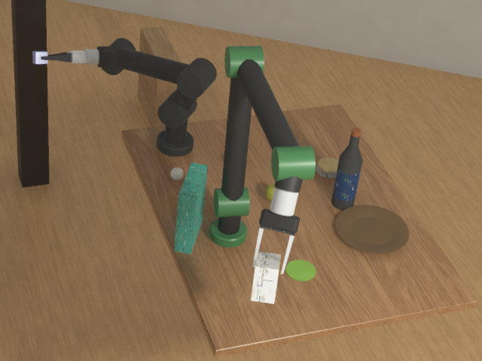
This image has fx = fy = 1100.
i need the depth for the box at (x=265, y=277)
9.3 feet
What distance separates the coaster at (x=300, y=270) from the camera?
11.1 feet
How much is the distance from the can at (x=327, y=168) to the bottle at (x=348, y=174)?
0.7 feet
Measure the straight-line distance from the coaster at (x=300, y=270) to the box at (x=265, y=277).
1.8 feet
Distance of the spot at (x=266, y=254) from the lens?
9.8 feet
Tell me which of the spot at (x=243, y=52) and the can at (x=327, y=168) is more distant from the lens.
the can at (x=327, y=168)
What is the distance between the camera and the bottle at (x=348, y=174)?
11.6 feet
